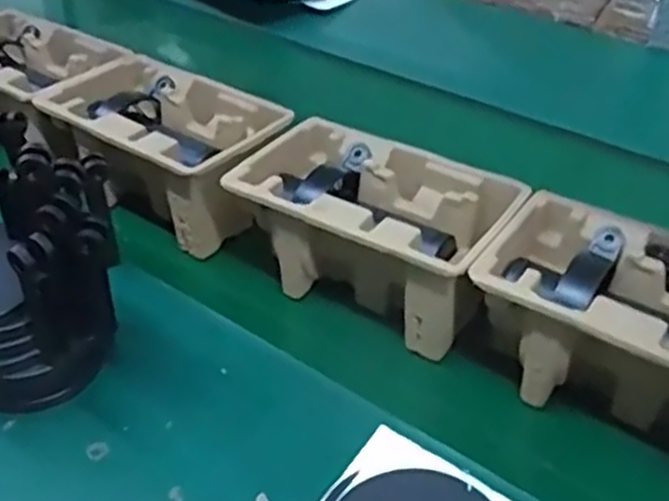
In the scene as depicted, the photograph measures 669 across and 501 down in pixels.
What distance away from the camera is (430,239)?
60.5 centimetres

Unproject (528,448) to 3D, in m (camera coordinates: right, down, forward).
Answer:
(0.148, 0.152, 0.576)

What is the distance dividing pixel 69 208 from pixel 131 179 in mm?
252

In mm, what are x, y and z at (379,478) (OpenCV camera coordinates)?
(24, 122, 400)

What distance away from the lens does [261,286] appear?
687 mm

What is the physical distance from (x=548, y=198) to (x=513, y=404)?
6.62 inches

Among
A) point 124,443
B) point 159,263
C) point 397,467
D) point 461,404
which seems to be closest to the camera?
point 397,467

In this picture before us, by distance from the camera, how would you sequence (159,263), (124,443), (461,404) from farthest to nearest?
1. (159,263)
2. (461,404)
3. (124,443)

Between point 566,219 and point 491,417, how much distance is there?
0.557ft

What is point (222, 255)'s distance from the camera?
714mm

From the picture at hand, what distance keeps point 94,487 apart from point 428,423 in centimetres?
26.2

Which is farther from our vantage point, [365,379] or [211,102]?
[211,102]

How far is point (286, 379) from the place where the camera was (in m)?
0.586

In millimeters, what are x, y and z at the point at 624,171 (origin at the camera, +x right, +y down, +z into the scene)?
(479, -130, 1241)

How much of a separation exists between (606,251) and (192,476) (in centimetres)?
35.1

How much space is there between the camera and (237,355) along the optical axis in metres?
0.601

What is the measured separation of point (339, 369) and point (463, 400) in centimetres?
10.9

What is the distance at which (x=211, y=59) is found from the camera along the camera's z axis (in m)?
1.466

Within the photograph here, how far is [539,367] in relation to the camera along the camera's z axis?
55.1 cm

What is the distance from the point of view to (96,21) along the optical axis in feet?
4.684

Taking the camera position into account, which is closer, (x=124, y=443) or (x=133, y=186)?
(x=124, y=443)

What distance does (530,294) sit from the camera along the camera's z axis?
523 millimetres

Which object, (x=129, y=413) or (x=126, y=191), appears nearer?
(x=129, y=413)
